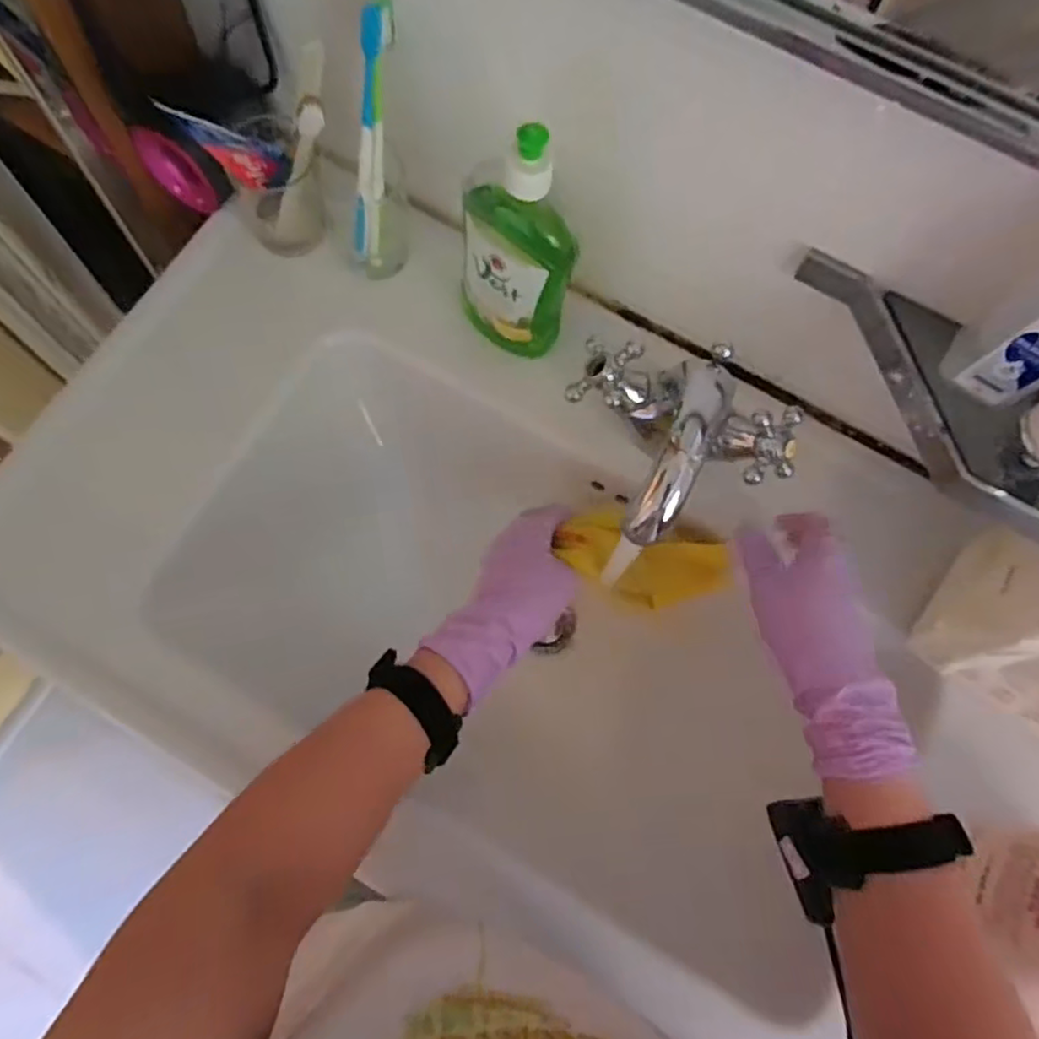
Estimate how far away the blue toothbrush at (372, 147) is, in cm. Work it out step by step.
Opposite edges: (377, 0), (368, 265)
Real size across the view ≈ 19.8 cm
Apparent size = sqrt((377 - 368)^2 + (265 - 0)^2) = 265 px
Focal length ≈ 670 px
Distance = focal length * real size / apparent size = 670 * 19.8 / 265 = 50.1 cm
